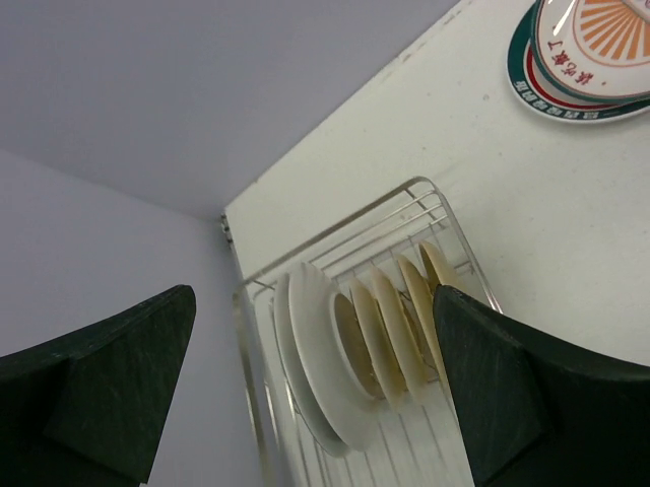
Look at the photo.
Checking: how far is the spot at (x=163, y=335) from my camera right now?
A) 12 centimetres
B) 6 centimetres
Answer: A
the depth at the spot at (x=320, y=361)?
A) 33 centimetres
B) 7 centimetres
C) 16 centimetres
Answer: A
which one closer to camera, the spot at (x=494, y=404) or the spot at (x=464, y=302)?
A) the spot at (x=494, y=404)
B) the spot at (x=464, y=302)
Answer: A
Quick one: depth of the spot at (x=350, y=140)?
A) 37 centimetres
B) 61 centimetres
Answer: B
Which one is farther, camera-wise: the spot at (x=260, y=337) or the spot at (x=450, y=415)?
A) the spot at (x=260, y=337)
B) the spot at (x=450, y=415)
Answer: A
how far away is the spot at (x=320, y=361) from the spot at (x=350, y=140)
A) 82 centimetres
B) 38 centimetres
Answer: B
